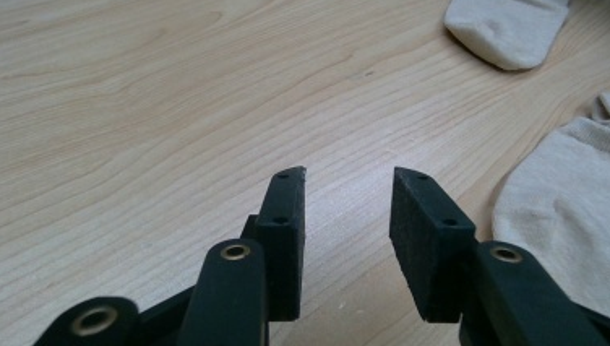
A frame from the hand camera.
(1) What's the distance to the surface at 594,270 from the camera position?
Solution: Approximately 148 mm
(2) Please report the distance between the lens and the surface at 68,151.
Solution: Approximately 183 mm
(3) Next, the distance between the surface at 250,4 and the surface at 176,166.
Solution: Approximately 157 mm
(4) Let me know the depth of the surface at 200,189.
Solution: Approximately 171 mm
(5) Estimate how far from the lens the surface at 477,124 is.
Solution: Approximately 200 mm
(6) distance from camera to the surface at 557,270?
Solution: Approximately 148 mm
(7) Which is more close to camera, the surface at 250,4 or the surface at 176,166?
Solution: The surface at 176,166
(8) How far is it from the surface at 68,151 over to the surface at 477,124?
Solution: Approximately 222 mm
